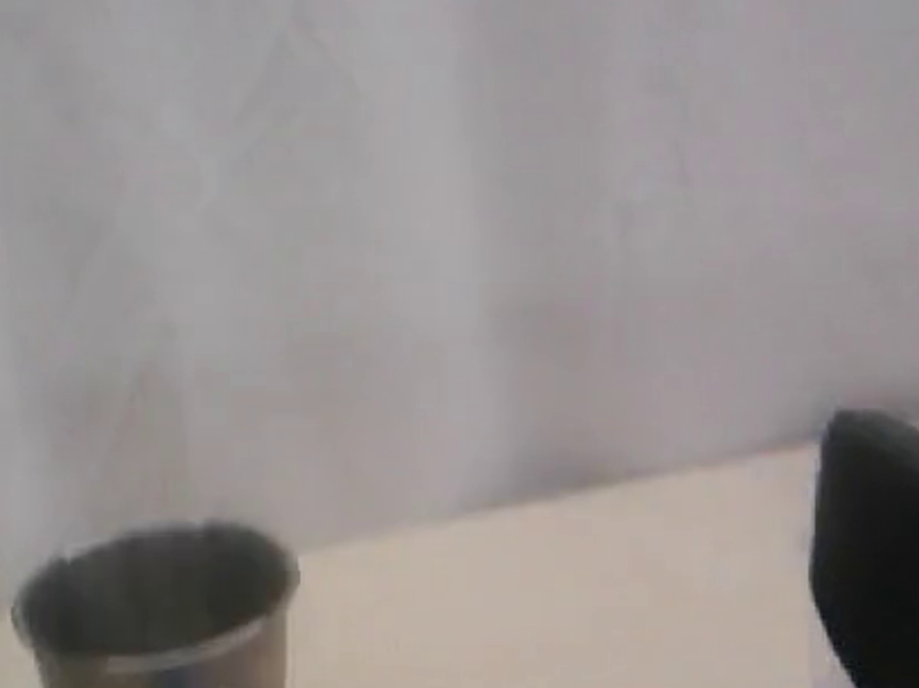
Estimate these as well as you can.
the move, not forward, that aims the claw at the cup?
Left: 0.078 metres, then down: 0.184 metres
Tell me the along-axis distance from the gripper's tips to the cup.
Approx. 0.219 metres
